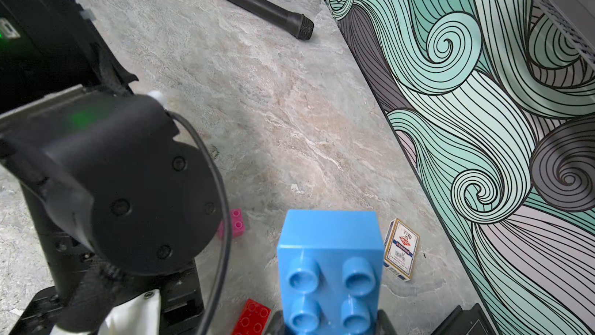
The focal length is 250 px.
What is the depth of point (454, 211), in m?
0.567
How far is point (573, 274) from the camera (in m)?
0.427
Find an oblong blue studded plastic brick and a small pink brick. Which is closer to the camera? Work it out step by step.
Oblong blue studded plastic brick: at (357, 270), depth ≈ 7.2 cm
Small pink brick: at (240, 226), depth ≈ 33.7 cm
Compare the depths: 7.2 < 33.7
Closer to the camera: oblong blue studded plastic brick
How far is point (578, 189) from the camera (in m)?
0.399
